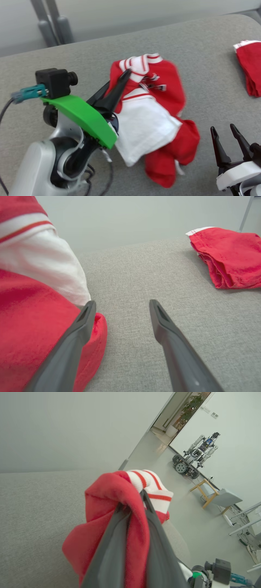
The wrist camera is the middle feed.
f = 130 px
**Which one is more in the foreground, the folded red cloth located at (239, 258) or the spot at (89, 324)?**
The spot at (89, 324)

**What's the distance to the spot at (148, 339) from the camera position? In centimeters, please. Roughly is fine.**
17 cm

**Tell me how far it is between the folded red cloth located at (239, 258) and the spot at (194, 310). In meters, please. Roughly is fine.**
0.12 m

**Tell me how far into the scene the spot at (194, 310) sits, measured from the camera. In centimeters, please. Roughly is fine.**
19 cm

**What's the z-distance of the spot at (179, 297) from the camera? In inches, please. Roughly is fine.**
8 in

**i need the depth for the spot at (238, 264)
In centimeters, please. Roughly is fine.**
22 cm

